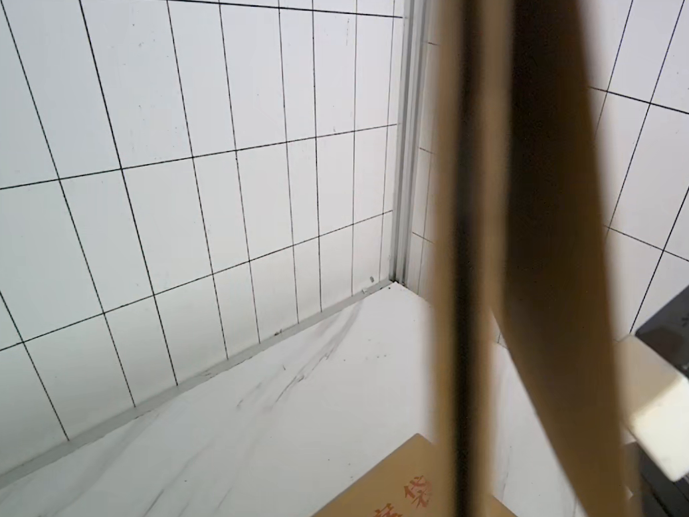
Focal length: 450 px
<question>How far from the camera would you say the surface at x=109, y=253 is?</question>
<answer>Roughly 60.7 cm</answer>
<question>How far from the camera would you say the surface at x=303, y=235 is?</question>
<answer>Roughly 77.9 cm</answer>
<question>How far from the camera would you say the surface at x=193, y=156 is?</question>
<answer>Roughly 62.5 cm</answer>
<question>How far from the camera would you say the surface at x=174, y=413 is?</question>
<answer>Roughly 65.5 cm</answer>
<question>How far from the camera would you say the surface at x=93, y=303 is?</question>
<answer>Roughly 61.8 cm</answer>
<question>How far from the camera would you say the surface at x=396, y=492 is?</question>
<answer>Roughly 53.5 cm</answer>
